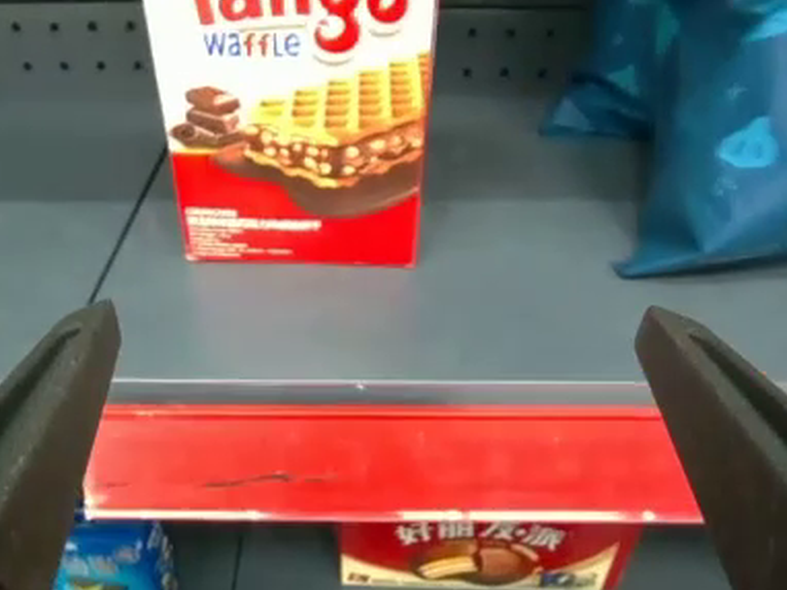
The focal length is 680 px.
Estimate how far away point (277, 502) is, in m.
0.24
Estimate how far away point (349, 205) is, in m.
0.30
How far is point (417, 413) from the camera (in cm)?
23.0
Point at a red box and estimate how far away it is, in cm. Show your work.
Location: (540, 555)
Edges: (340, 553), (624, 559)
Span in the image = sqrt((624 - 340)^2 + (559 - 553)^2) = 284 px
Actual span ≈ 25.6 cm
Distance = focal length * actual span / span in the image = 680 * 25.6 / 284 = 61.3 cm
